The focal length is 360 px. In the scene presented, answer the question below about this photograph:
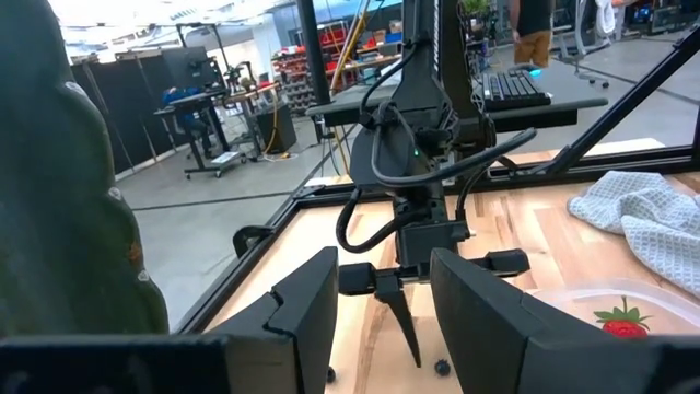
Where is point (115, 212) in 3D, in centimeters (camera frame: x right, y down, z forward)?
(-9.7, 0.5, 14.3)

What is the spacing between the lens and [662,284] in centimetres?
50.8

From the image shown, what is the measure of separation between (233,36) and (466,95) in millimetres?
5575

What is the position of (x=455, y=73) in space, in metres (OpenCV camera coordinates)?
(0.162, -0.198, 0.555)

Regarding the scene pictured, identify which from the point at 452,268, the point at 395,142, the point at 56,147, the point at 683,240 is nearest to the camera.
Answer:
the point at 452,268

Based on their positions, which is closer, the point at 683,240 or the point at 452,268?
the point at 452,268

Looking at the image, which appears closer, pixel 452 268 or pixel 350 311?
pixel 452 268

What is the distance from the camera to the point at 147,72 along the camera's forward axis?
496.2cm

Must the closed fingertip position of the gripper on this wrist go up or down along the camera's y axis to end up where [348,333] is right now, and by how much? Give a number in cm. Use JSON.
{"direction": "down", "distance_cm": 18.3}

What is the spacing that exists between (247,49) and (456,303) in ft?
19.749

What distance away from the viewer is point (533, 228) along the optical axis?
28.04 inches

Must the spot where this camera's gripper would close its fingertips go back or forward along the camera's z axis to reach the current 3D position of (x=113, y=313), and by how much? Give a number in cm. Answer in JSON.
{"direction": "forward", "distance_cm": 4.2}

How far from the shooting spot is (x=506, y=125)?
148.7 cm

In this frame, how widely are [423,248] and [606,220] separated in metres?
0.513

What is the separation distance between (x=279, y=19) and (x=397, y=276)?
19.255 ft

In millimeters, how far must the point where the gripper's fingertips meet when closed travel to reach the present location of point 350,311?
499

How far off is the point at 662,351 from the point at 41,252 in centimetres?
18.0

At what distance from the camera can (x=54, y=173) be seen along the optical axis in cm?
13.2

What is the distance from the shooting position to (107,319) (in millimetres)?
151

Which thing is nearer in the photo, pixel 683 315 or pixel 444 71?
pixel 683 315

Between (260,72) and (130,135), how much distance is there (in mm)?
2092

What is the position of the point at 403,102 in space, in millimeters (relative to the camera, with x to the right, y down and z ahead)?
(55, -106, 386)

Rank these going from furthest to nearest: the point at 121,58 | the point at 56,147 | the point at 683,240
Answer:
1. the point at 121,58
2. the point at 683,240
3. the point at 56,147

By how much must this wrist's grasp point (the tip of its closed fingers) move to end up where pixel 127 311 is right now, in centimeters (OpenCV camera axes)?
(-10.9, 3.0, 4.4)

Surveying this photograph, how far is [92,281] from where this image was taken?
146 millimetres

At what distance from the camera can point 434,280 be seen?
0.101m

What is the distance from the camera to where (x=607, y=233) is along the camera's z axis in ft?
2.111
